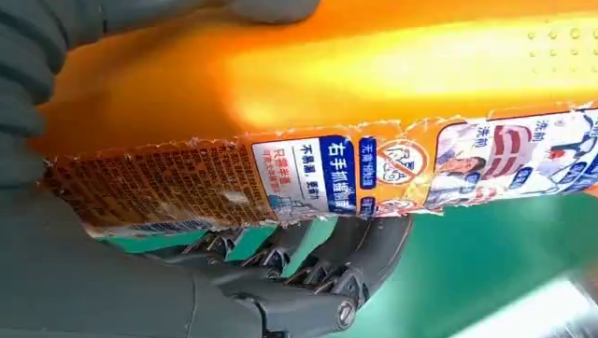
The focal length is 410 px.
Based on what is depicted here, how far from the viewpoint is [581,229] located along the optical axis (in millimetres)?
504

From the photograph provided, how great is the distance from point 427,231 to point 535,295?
0.38m

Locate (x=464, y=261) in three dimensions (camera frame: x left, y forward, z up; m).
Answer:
(-0.199, 0.467, -0.111)

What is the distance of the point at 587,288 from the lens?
2.065 feet

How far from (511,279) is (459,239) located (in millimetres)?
205

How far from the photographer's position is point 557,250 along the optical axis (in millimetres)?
530

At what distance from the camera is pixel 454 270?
47.5cm

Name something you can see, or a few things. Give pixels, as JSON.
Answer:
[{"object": "bottle", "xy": [446, 90]}]

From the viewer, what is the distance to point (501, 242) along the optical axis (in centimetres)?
46.2

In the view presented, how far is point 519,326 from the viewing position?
25.10 inches

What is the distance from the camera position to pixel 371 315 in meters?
0.48

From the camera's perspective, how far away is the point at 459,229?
16.12 inches

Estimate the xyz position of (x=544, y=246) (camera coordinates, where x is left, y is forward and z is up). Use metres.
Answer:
(-0.323, 0.507, -0.101)
